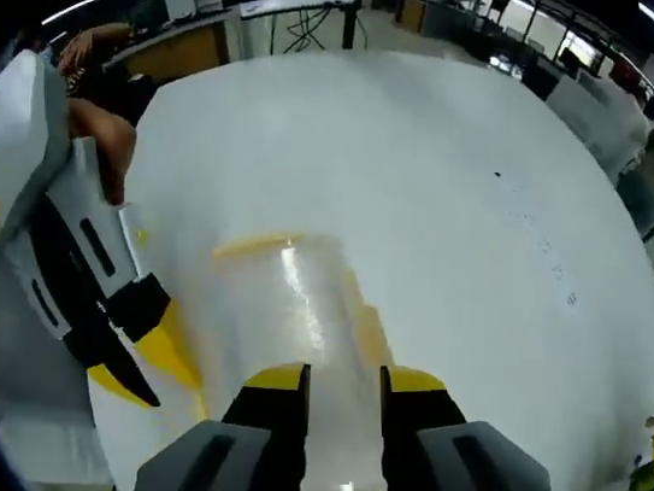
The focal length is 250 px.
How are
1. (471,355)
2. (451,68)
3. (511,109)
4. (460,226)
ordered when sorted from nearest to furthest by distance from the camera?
(471,355), (460,226), (511,109), (451,68)

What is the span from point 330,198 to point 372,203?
4.6cm

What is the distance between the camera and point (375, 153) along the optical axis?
312 mm

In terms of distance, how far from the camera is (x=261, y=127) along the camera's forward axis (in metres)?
0.34

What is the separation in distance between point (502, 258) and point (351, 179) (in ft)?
0.66

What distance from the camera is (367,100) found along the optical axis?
38.3cm

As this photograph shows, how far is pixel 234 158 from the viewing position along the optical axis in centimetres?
30.4

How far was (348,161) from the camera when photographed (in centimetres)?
30.3

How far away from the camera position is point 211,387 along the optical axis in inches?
7.02

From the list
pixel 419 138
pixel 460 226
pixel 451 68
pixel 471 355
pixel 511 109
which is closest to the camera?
pixel 471 355

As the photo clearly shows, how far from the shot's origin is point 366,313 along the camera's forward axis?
0.705 ft

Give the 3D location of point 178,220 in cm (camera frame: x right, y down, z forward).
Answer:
(-17.1, -3.0, 25.8)

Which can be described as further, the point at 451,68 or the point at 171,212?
the point at 451,68

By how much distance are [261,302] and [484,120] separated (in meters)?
0.51

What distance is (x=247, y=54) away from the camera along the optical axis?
163.0cm

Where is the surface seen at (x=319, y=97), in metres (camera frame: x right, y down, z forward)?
(-0.015, -0.252, 0.383)

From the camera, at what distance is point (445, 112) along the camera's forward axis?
386mm

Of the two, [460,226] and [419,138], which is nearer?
[460,226]

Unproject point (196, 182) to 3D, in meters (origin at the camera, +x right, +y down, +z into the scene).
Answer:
(-0.164, -0.079, 0.285)

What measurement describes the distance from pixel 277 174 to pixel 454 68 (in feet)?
2.17

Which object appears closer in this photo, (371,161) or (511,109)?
(371,161)

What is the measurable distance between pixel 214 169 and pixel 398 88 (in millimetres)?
369

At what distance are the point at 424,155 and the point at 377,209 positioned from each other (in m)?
0.13
